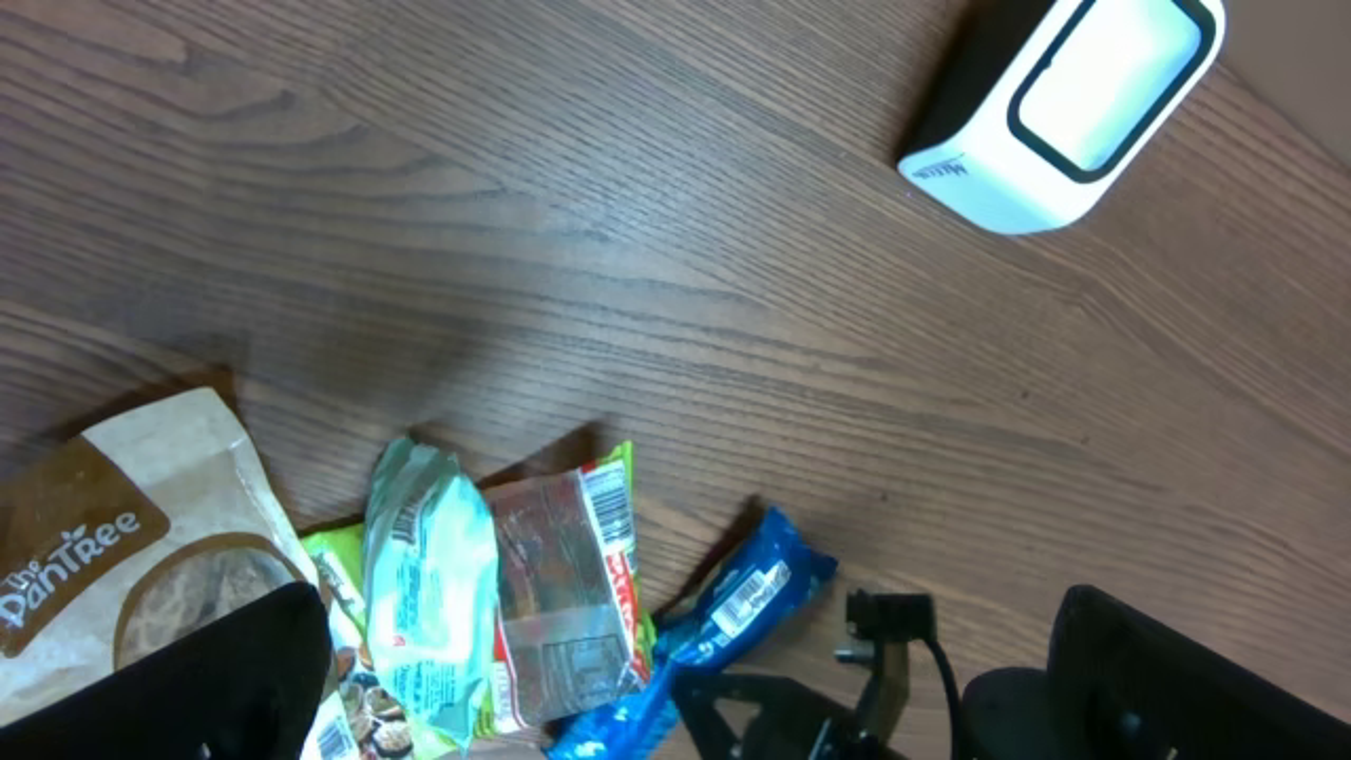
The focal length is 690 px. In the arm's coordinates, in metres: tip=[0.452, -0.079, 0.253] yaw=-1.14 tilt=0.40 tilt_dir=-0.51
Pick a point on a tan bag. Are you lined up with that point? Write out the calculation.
Tan bag: pixel (148, 537)
Spot straight below the gripper: (504, 339)
Offset right in the image ≈ -0.148 m
Offset up in the image ≈ -0.071 m
Image right, in the arm's axes = (cos(yaw), sin(yaw)) = (cos(-1.14), sin(-1.14)) = (0.418, -0.909)
Image up, in the arm's axes = (-sin(yaw), cos(yaw)) = (0.909, 0.418)
Move = offset right × image right + offset up × image up = -0.148 × (0.418, -0.909) + (-0.071) × (0.909, 0.418) = (-0.126, 0.105) m
New position = tip + move = (0.452, -0.079) + (-0.126, 0.105) = (0.326, 0.026) m
Length of the move = √((-0.126)² + 0.105²) = 0.164 m
Lined up (within 0.02 m)? 0.164 ≥ 0.02, so no
